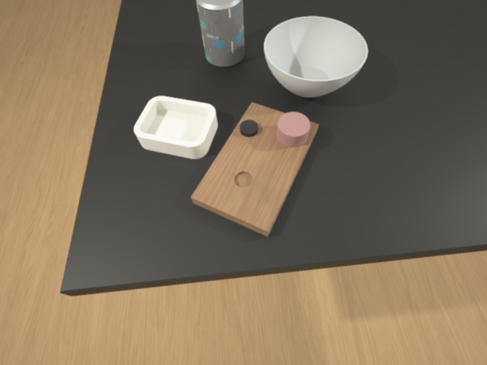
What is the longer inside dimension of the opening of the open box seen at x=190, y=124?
9.3 cm
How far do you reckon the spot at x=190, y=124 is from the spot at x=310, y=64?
24.3 cm
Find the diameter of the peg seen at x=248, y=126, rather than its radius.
2.7 cm
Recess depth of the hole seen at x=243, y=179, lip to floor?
0.5 cm
